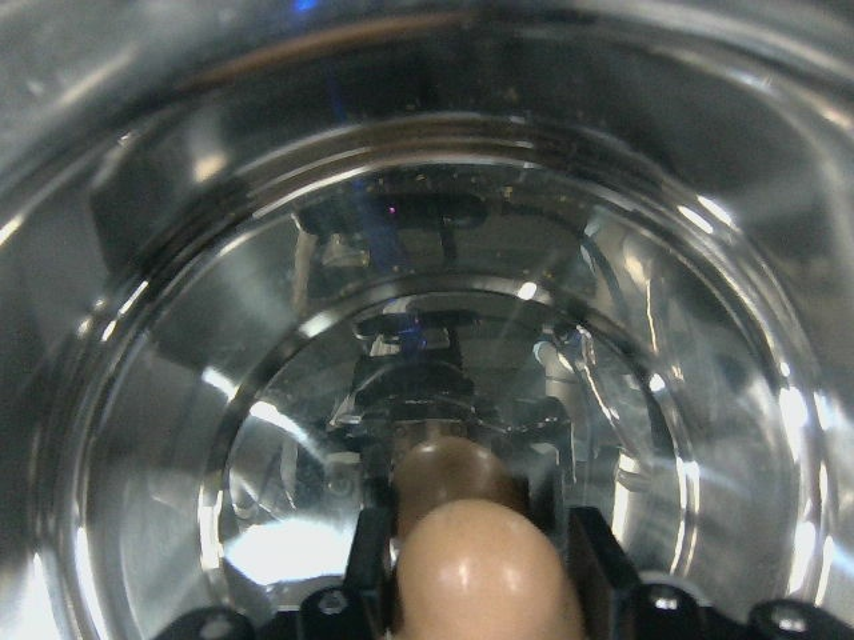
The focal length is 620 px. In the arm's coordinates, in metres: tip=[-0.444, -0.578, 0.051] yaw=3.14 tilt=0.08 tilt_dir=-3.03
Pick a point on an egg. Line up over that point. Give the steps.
Egg: at (487, 572)
Where the gripper would land: (478, 543)
Offset right in the image ≈ -0.003 m
Offset up in the image ≈ 0.010 m (measured parallel to the ground, though from here the point appears below the landing spot)
Image right, in the arm's axes = (cos(yaw), sin(yaw)) = (cos(3.14), sin(3.14)) = (-1.000, 0.002)
Image up, in the arm's axes = (-sin(yaw), cos(yaw)) = (-0.002, -1.000)
Move = offset right · image right + offset up · image up = -0.003 · (-1.000, 0.002) + 0.010 · (-0.002, -1.000) = (0.003, -0.010) m
Goal = tip + move = (-0.444, -0.578) + (0.003, -0.010) = (-0.441, -0.588) m
Length of the move = √(0.003² + (-0.010)²) = 0.010 m
Lined up before moving (within 0.02 m)? 0.010 < 0.02, so yes
